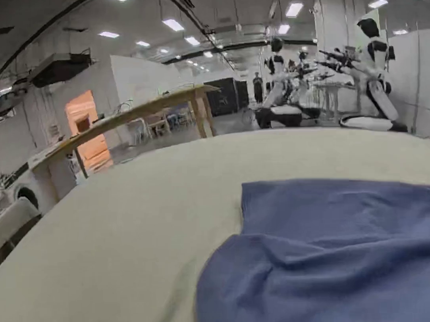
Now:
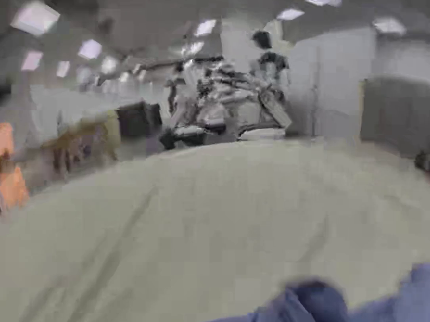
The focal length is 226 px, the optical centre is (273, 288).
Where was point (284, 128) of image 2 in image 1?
[391, 120]
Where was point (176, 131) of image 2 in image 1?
[273, 109]
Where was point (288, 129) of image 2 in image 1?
[395, 122]
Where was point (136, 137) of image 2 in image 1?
[224, 113]
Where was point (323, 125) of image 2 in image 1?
[425, 121]
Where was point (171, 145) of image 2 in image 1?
[267, 124]
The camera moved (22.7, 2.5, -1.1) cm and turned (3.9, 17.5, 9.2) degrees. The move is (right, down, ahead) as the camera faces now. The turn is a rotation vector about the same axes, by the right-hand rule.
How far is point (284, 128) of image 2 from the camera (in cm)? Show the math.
In image 1: (391, 120)
Lens distortion: too large to triangulate
Depth by eye ≈ 203.2 cm
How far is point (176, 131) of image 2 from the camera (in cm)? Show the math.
In image 1: (273, 109)
Lens distortion: too large to triangulate
Depth by eye ≈ 265.6 cm
